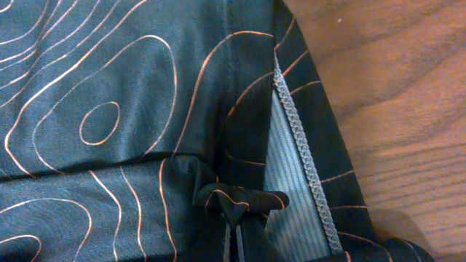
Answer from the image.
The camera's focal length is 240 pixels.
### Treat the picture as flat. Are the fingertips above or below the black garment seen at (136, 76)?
The fingertips appear below the black garment seen at (136, 76) in the picture.

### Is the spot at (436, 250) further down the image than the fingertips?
Yes.

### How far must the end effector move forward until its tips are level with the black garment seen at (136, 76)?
Roughly 3.6 cm.

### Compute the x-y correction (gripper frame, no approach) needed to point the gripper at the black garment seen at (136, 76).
It's 4.3 cm to the left and 4.8 cm up.

